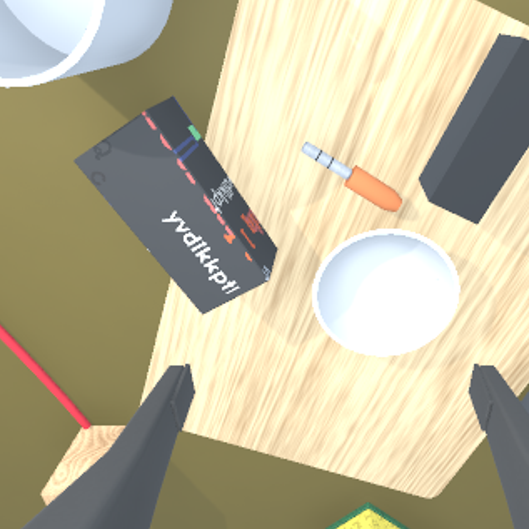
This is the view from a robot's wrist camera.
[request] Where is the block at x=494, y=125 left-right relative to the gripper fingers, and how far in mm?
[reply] Right by 75 mm
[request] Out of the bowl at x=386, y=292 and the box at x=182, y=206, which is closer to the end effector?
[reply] The box
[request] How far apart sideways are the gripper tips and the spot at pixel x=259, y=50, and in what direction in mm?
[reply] Left by 36 mm
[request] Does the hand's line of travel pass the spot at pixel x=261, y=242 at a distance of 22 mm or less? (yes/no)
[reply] No
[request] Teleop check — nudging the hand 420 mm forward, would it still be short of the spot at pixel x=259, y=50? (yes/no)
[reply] No
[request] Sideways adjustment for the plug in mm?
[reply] Right by 14 mm
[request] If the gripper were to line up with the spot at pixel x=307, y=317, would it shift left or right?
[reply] Left
